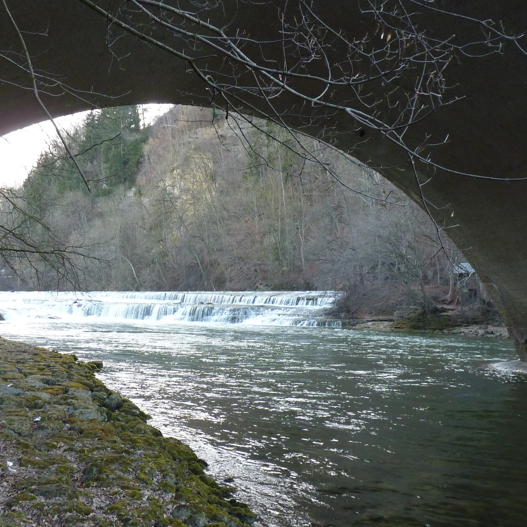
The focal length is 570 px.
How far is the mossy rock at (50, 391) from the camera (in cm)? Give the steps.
Opposite edges: (36, 390), (65, 390)
Real span ≈ 28.9 cm
Span in the image = 65 - 36 = 29 px
Distance = focal length × real span / span in the image = 570 × 28.9 / 29 = 568.0 cm
